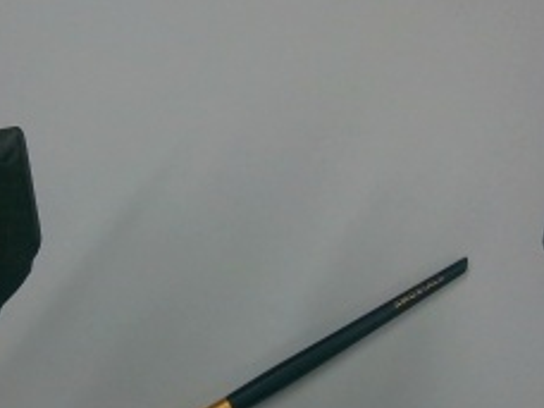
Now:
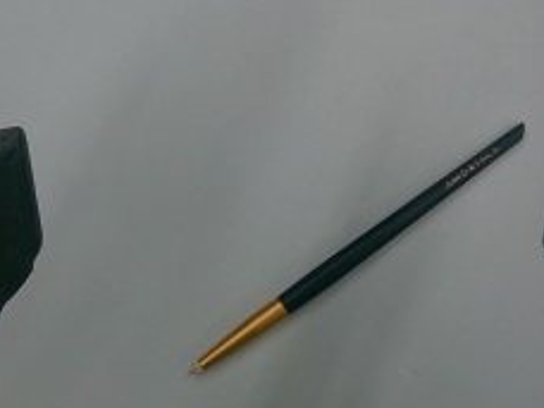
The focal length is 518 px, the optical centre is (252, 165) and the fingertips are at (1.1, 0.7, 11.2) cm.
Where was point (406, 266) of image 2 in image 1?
[356, 378]
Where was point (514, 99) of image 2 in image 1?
[459, 234]
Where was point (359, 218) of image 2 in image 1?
[313, 328]
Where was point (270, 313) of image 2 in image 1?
out of view
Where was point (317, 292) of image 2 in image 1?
[266, 394]
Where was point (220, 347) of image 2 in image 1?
out of view
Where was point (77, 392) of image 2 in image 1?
out of view
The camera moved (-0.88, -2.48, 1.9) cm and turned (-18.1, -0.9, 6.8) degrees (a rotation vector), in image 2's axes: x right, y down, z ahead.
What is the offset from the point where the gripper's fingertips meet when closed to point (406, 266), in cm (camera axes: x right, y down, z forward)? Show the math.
Same point in image 1: (356, 378)
Lens distortion: small
Corrected for the turn = (356, 378) rotated by (18.1, 0.9, -6.8) degrees = (371, 191)
Parallax in y = 191 - 266 = -75 px
Pixels from centre = 191 - 165 = 26 px
Depth = (focal length · move down - pixels from centre · move ahead) / parallax = (518 · (-2.48) - 26 · 1.9) / (-75) = (-1284.64 - 49.4) / (-75) = -1334.04 / (-75) = 17.8 cm
Right of the camera = (x - centre x) · depth / focal length = (406 - 252) · 17.8 / 518 = 5.3 cm
Down from the camera = (y - centre y) · depth / focal length = (266 - 165) · 17.8 / 518 = 3.5 cm
From the fingertips = (right, down, depth) - fingertips = (5.3, 3.5, 17.8) - (1.1, 0.7, 11.2) = (4.2, 2.8, 6.6) cm
Between the fingers? no
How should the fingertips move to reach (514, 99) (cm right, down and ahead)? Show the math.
Same point in image 1: (459, 234)
Lens distortion: small
Corrected for the turn = (459, 234) rotated by (18.1, 0.9, -6.8) degrees = (469, 43)
Parallax in y = 43 - 99 = -56 px
Pixels from centre = 43 - 165 = -122 px
Depth = (focal length · move down - pixels from centre · move ahead) / parallax = (518 · (-2.48) - (-122) · 1.9) / (-56) = (-1284.64 - (-231.8)) / (-56) = -1052.84 / (-56) = 18.8 cm
Right of the camera = (x - centre x) · depth / focal length = (514 - 252) · 18.8 / 518 = 9.5 cm
Down from the camera = (y - centre y) · depth / focal length = (99 - 165) · 18.8 / 518 = -2.4 cm
From the fingertips = (right, down, depth) - fingertips = (9.5, -2.4, 18.8) - (1.1, 0.7, 11.2) = (8.4, -3.1, 7.6) cm
Between the fingers? no
